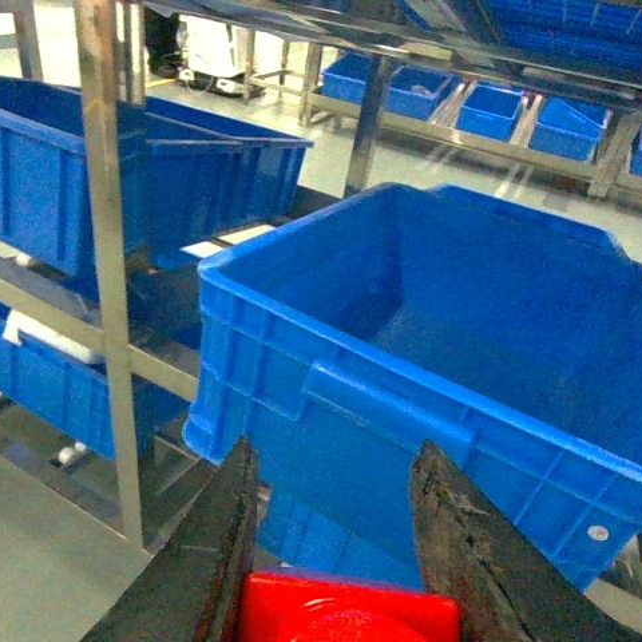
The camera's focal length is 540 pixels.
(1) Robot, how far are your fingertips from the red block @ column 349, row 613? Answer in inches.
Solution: 1.4 inches
